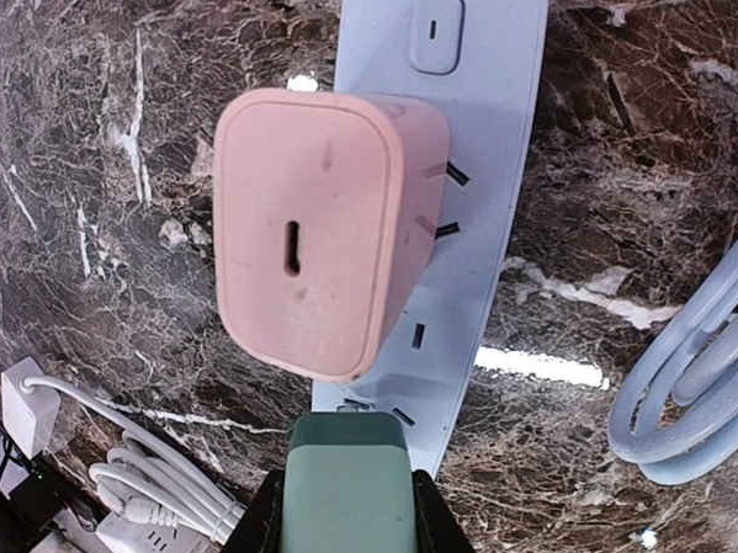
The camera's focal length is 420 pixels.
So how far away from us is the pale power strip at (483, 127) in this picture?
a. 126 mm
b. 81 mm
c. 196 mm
b. 81 mm
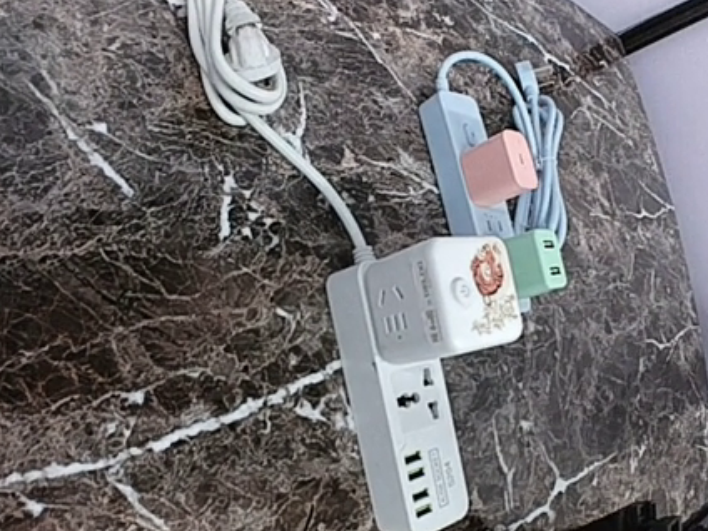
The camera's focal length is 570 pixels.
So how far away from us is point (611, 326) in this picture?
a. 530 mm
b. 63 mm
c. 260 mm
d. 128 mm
a. 530 mm
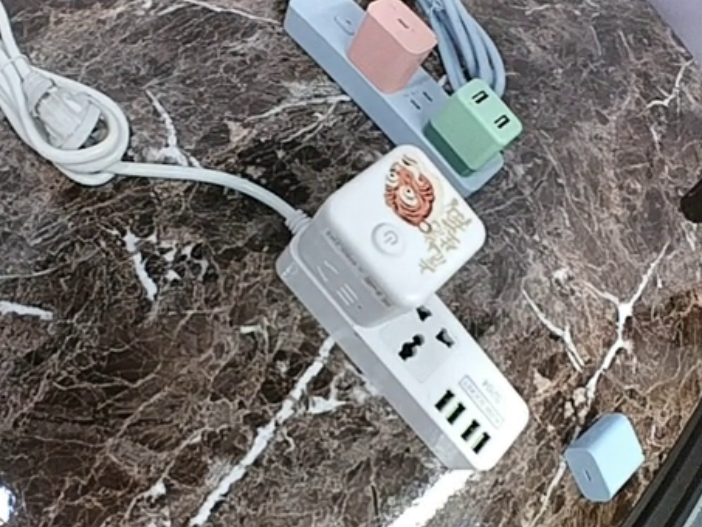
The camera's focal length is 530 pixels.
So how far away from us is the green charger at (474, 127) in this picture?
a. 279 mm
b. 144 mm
a. 279 mm
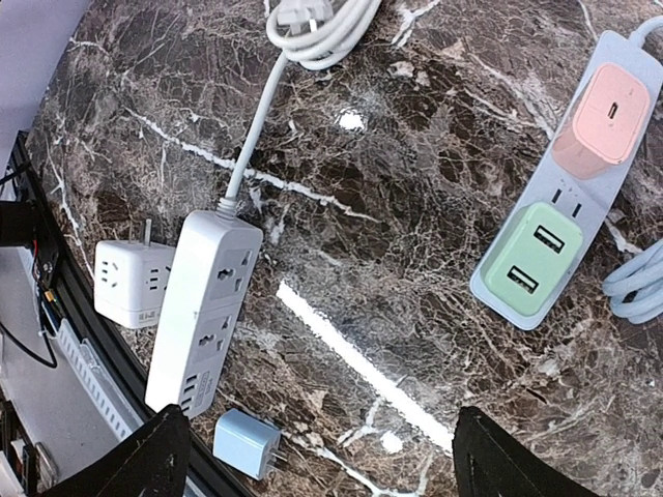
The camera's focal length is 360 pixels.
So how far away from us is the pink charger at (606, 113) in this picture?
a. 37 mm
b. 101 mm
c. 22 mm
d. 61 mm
b. 101 mm
